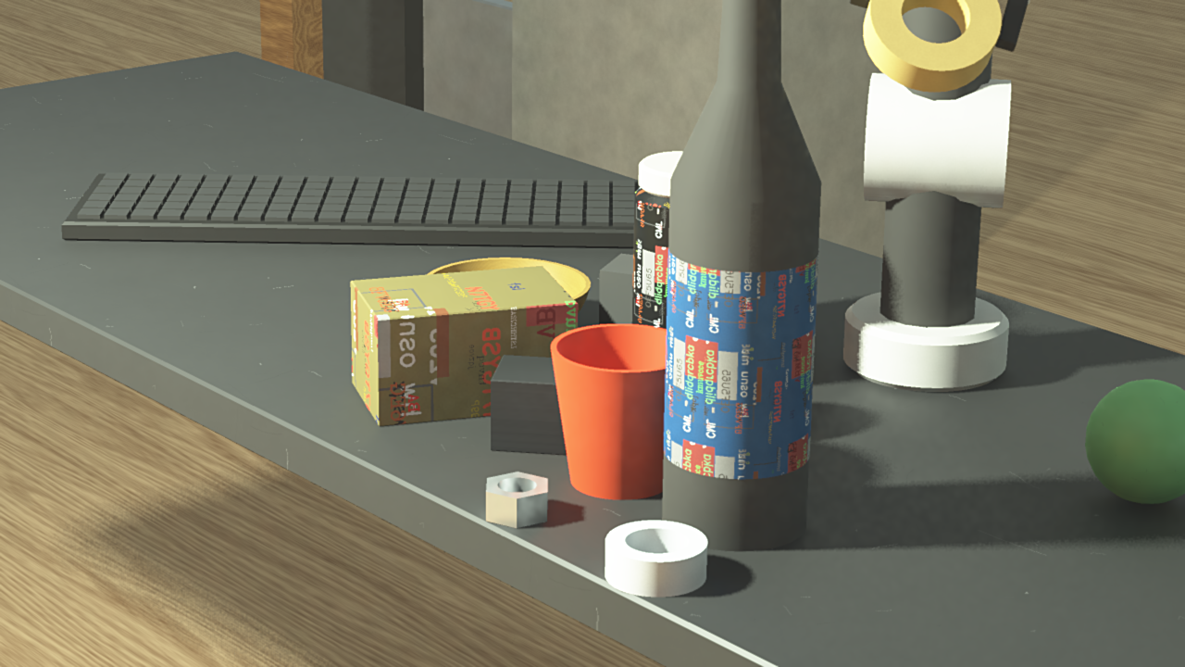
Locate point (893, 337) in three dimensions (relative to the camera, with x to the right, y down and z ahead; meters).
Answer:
(0.181, 0.002, 1.513)

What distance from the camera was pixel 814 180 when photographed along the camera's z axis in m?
1.25

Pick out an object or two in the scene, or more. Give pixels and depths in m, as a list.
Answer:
- cube [526, 407]: 1.408 m
- ball [1140, 441]: 1.323 m

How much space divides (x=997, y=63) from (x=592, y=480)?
14.195ft

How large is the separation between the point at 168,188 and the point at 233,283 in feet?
0.61

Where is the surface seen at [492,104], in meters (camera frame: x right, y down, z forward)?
(-0.182, -0.416, 4.582)

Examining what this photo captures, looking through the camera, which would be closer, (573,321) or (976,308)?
(573,321)

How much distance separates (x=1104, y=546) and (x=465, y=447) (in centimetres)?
36.0

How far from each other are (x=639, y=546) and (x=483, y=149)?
81.3 centimetres

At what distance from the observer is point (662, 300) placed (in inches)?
58.50

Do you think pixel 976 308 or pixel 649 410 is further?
pixel 976 308

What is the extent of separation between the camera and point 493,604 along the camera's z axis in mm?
2892

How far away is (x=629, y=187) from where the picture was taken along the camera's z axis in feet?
6.15

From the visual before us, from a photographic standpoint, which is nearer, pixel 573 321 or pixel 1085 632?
pixel 1085 632

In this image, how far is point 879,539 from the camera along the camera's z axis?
1.31 m

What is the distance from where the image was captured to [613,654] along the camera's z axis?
277.5cm

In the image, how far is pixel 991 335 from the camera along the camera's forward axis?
152.0cm

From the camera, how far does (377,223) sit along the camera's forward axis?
1788mm
